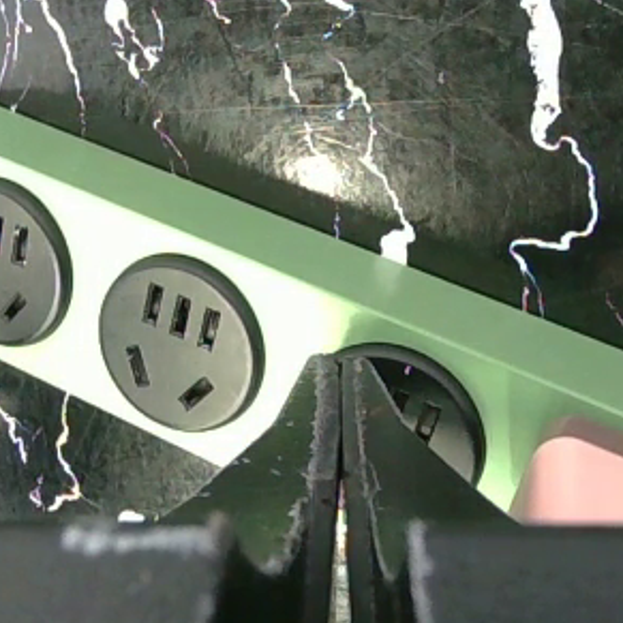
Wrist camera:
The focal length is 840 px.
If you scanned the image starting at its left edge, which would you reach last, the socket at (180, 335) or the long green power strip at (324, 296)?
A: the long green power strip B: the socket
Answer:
A: the long green power strip
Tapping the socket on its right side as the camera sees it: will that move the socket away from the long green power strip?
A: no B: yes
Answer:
B: yes
